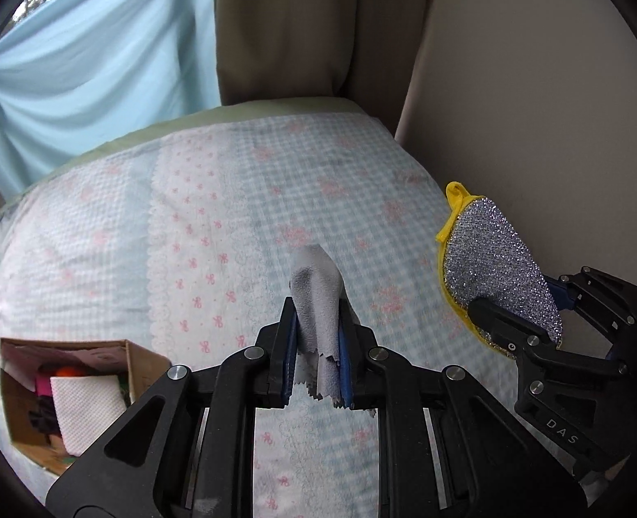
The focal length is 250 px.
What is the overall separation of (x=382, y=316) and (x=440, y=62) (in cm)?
65.2

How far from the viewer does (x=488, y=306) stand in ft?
0.382

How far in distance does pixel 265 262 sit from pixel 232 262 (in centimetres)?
4.7

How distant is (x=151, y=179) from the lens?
15.86 inches

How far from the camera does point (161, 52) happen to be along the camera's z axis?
18.89 inches

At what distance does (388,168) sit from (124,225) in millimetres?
508

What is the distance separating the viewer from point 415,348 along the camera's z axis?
0.290 meters

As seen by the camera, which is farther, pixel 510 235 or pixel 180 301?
pixel 180 301

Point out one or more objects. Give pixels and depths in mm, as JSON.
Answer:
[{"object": "patterned bedspread", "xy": [218, 220], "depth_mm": 370}, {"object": "glittery yellow-edged scrubber", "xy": [497, 261], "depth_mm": 123}, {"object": "grey cloth", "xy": [318, 302], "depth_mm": 99}, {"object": "half-hidden cardboard box", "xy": [147, 372], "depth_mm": 192}]

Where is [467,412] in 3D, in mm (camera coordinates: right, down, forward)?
(42, 44, 53)

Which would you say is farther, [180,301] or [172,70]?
[172,70]

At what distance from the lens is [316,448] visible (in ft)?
0.738

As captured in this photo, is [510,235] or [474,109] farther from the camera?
[474,109]

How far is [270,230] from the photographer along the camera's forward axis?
0.369m

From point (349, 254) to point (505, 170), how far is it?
1.391ft

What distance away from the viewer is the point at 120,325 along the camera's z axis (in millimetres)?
268

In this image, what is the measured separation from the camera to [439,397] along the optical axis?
66mm

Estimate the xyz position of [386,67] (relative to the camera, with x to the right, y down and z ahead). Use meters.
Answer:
(0.201, -0.549, 0.557)
